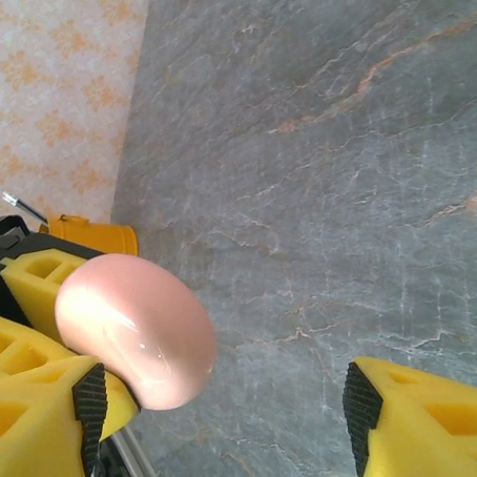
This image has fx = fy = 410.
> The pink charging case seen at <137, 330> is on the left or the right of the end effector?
Left.
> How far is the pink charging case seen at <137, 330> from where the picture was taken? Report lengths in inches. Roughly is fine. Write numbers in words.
Four inches.
